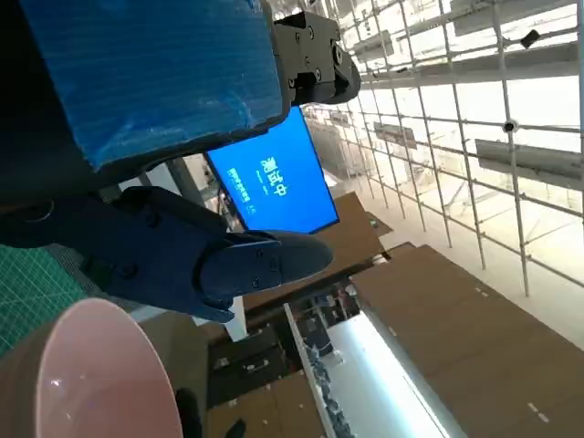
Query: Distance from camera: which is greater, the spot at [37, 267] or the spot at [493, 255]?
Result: The spot at [493, 255].
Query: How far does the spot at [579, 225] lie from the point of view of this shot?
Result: 2.57 meters.
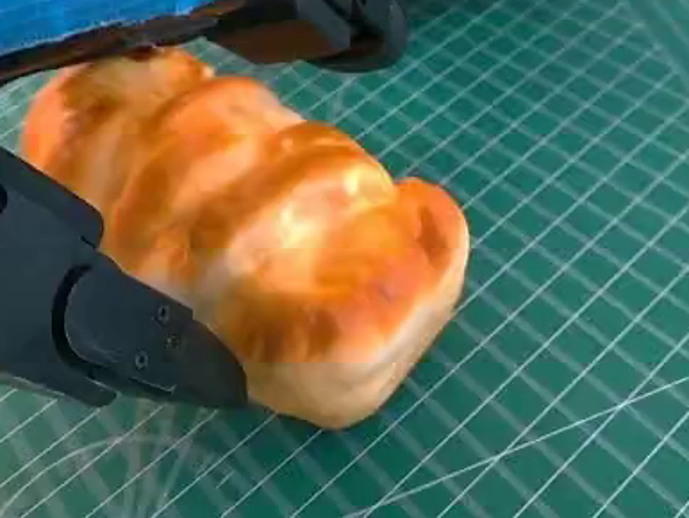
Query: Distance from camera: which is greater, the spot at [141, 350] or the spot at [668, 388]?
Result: The spot at [668, 388].
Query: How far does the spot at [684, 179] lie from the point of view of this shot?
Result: 0.19 meters.
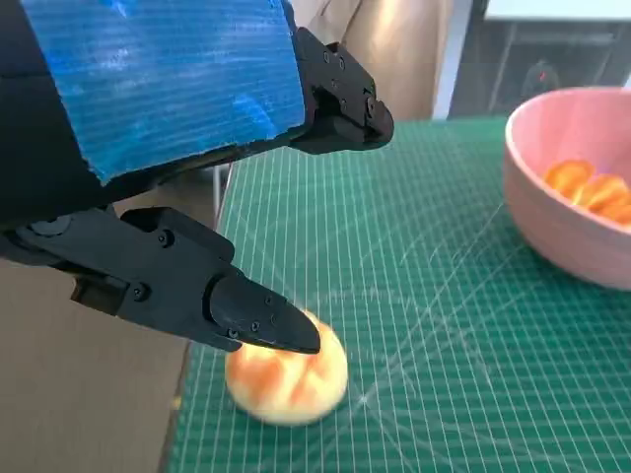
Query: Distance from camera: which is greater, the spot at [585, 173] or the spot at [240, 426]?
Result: The spot at [585, 173].
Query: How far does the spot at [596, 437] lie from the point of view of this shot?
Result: 0.24 meters.
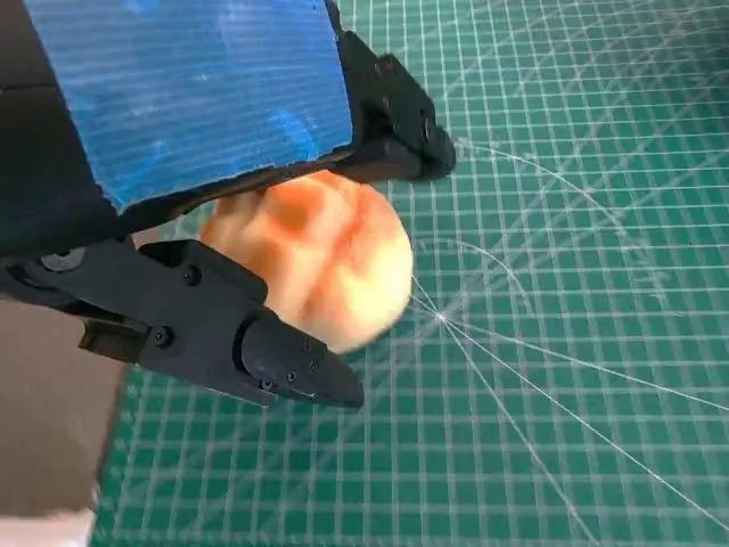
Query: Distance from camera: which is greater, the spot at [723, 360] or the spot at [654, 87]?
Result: The spot at [654, 87].
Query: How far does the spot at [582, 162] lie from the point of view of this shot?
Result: 0.20 meters.
